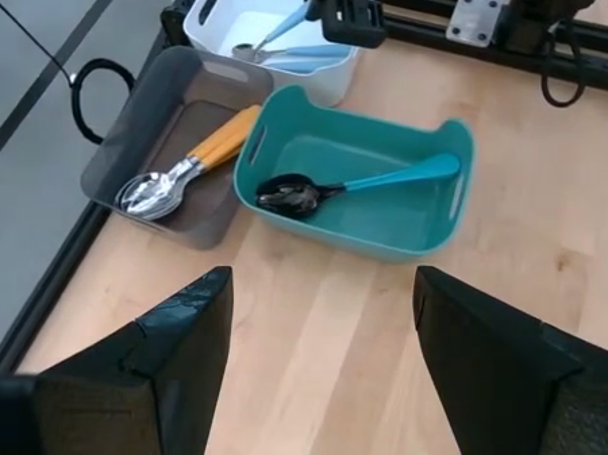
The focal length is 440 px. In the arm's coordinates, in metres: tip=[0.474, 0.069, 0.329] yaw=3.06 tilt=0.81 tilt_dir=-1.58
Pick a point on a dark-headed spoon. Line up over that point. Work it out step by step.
Dark-headed spoon: at (351, 186)
Spot straight below the gripper: (323, 395)
Offset right in the picture ≈ 0.038 m
Offset up in the picture ≈ 0.196 m
Picture right, in the arm's axes = (cos(yaw), sin(yaw)) = (cos(3.06), sin(3.06)) = (-0.997, 0.082)
Picture up, in the arm's axes = (-sin(yaw), cos(yaw)) = (-0.082, -0.997)
Move = offset right × picture right + offset up × picture up = 0.038 × (-0.997, 0.082) + 0.196 × (-0.082, -0.997) = (-0.054, -0.192) m
New position = tip + move = (0.474, 0.069) + (-0.054, -0.192) = (0.420, -0.123) m
Distance to move = √((-0.054)² + (-0.192)²) = 0.199 m
Lined up before the move (within 0.02 m)? 0.199 ≥ 0.02, so no
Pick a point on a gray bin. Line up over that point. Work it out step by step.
Gray bin: at (135, 119)
Spot straight below the gripper: (323, 395)
Offset right in the picture ≈ -0.192 m
Offset up in the picture ≈ 0.278 m
Picture right, in the arm's axes = (cos(yaw), sin(yaw)) = (cos(3.06), sin(3.06)) = (-0.997, 0.082)
Picture up, in the arm's axes = (-sin(yaw), cos(yaw)) = (-0.082, -0.997)
Move = offset right × picture right + offset up × picture up = -0.192 × (-0.997, 0.082) + 0.278 × (-0.082, -0.997) = (0.169, -0.293) m
New position = tip + move = (0.474, 0.069) + (0.169, -0.293) = (0.643, -0.224) m
Distance to move = √(0.169² + (-0.293)²) = 0.338 m
Lined up before the move (within 0.02 m)? 0.338 ≥ 0.02, so no
